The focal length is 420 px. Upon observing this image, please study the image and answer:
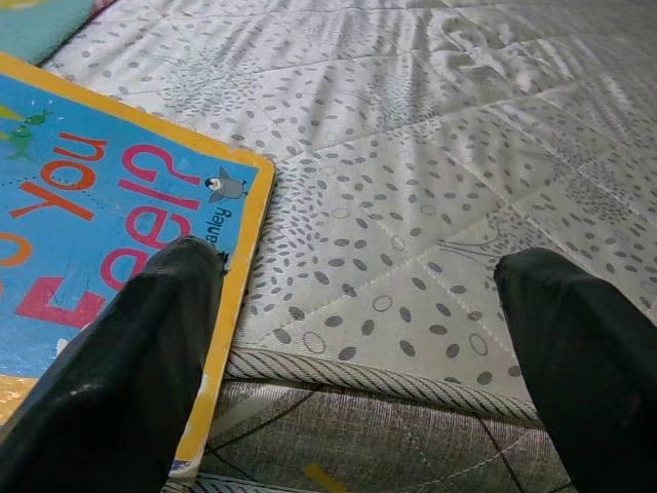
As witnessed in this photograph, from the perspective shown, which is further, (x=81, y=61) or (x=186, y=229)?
(x=81, y=61)

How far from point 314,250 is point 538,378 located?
0.454ft

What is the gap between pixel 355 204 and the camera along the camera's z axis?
0.241 metres

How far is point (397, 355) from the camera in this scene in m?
0.183

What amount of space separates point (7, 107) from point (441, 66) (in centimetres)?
35.2

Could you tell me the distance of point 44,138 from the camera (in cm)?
19.5

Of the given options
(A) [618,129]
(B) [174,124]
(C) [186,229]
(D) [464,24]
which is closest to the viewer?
(C) [186,229]

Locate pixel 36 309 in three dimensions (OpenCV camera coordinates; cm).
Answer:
(-10.7, 2.4, 15.0)

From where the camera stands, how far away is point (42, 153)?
0.191m

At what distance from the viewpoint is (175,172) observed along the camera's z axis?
0.214m

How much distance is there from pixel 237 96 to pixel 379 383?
213mm

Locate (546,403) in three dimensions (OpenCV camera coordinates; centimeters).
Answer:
(4.3, 3.2, 8.3)

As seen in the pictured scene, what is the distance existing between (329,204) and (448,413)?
123mm

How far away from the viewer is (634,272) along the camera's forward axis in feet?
0.863

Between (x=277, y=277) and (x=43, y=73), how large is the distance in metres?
0.162

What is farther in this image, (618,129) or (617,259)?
(618,129)

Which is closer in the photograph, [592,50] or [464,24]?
[464,24]

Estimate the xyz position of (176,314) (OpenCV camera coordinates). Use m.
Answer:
(-0.026, 0.012, 0.069)

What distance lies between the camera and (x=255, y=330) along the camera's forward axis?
175mm

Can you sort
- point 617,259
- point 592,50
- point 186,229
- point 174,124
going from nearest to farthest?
point 186,229 → point 174,124 → point 617,259 → point 592,50

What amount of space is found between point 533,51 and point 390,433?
50.9cm

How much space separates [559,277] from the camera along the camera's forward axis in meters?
0.077

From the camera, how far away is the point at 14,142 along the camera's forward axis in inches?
7.39
